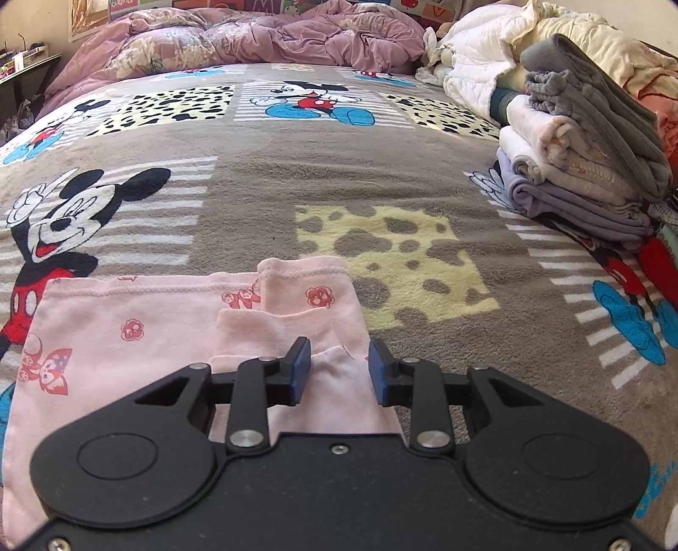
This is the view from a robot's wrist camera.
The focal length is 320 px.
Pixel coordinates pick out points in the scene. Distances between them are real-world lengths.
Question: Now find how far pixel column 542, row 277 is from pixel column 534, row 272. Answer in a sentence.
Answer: The real-world distance between pixel column 534, row 272 and pixel column 542, row 277 is approximately 0.010m.

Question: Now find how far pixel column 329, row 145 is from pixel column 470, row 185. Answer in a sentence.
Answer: The real-world distance between pixel column 470, row 185 and pixel column 329, row 145 is approximately 0.183m.

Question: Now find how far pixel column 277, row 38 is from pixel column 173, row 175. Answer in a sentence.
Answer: The real-world distance between pixel column 173, row 175 and pixel column 277, row 38 is approximately 1.023m.

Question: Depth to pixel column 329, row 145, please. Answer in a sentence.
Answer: The z-distance from the camera to pixel column 329, row 145 is 0.376m.

